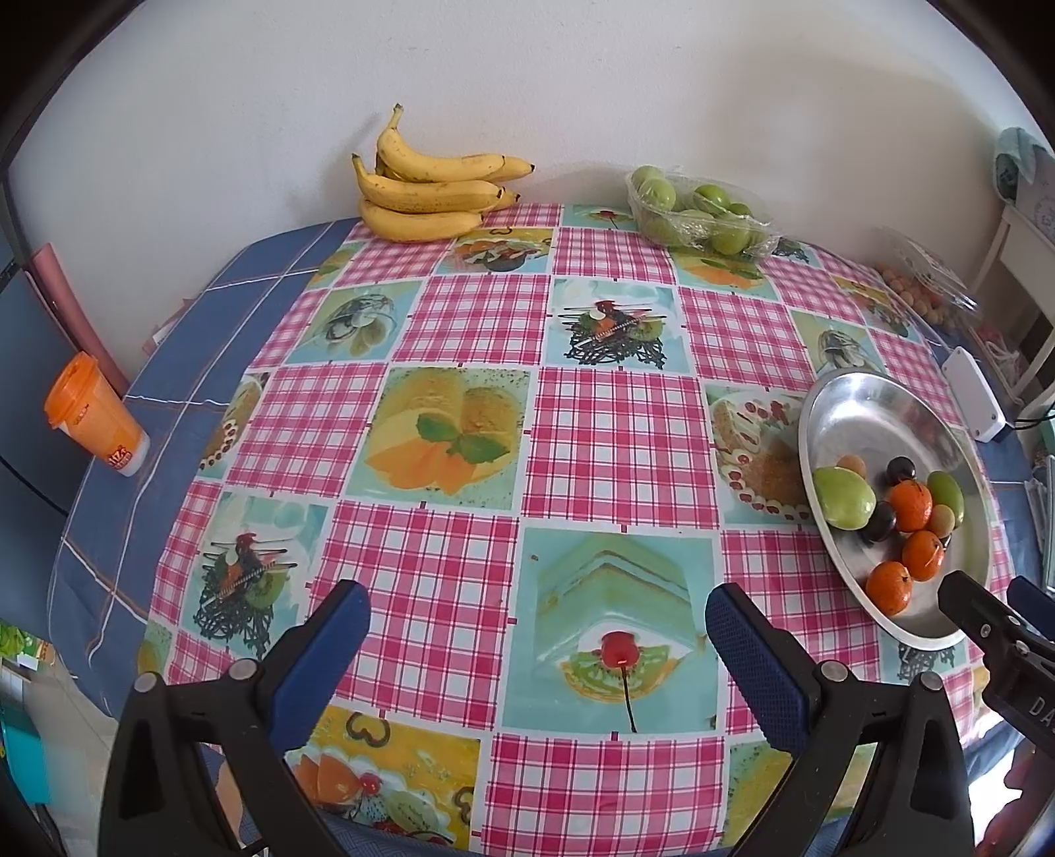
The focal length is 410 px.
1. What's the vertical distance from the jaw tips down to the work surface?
9.2 centimetres
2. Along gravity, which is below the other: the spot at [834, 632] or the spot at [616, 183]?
the spot at [834, 632]
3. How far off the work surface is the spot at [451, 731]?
0.0 centimetres
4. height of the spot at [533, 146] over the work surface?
8.5 centimetres
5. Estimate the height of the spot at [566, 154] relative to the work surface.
7.3 centimetres
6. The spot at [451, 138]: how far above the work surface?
10.6 centimetres
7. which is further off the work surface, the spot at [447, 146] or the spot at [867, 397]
the spot at [447, 146]
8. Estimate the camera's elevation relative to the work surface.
22.2 centimetres
